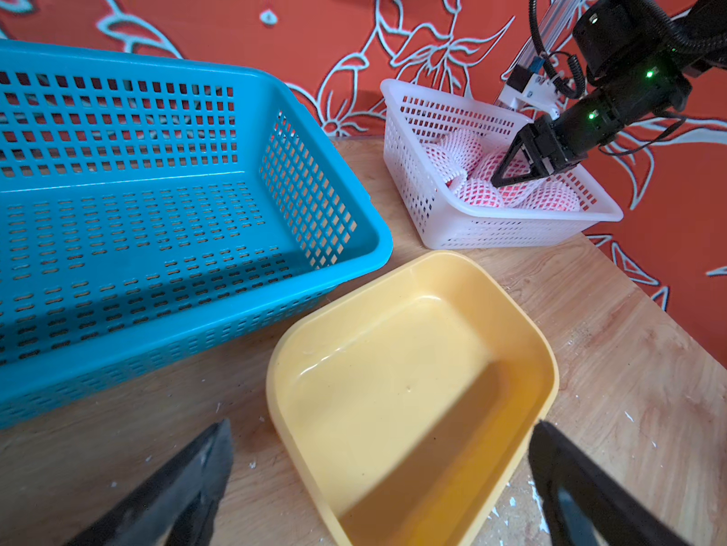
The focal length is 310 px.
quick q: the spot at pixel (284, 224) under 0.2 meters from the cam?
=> no
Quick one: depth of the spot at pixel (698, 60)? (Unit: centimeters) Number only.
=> 28.3
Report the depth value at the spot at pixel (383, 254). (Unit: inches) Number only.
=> 9.2
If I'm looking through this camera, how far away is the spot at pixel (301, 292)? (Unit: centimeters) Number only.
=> 19.0
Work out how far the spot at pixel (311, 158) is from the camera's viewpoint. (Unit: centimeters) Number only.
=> 30.0
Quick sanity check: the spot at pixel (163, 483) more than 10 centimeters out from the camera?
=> no
